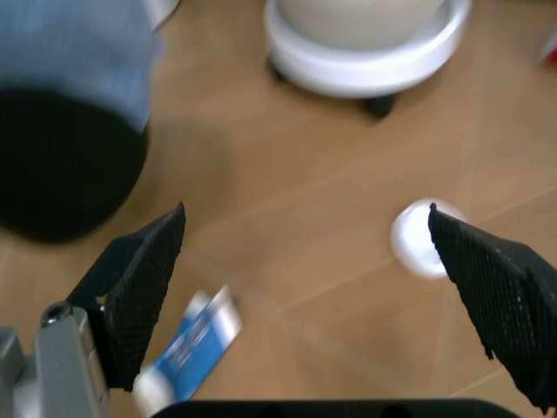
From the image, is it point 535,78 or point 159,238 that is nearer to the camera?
point 159,238

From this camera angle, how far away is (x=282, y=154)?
0.518 m

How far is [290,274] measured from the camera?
15.83 inches

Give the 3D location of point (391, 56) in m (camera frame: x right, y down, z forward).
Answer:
(0.192, -0.192, 0.471)

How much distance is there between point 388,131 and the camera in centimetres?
51.8

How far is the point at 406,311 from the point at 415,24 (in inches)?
13.65

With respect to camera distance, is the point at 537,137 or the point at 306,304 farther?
the point at 537,137

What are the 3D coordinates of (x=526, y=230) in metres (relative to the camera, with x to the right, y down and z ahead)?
(0.354, 0.024, 0.394)

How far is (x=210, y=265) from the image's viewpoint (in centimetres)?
42.3

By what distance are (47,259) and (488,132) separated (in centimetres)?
77.5

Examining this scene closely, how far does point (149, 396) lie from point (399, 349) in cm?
30.0

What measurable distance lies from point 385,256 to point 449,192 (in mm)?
142

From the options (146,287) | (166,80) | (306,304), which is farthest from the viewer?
(166,80)

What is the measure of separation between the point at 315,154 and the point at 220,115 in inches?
8.71

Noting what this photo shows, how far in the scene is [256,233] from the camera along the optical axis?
1.451 ft

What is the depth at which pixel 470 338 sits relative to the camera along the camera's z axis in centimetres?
33.6

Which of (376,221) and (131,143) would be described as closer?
(131,143)

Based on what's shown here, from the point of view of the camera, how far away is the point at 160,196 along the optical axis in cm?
50.3

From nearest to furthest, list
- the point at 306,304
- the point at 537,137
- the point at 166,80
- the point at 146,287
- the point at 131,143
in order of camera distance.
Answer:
1. the point at 146,287
2. the point at 131,143
3. the point at 306,304
4. the point at 537,137
5. the point at 166,80

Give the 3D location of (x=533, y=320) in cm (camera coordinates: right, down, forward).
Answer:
(6.9, 2.3, 7.5)

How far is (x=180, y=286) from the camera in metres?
0.412

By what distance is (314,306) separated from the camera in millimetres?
376

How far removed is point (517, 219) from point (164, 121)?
0.646 m
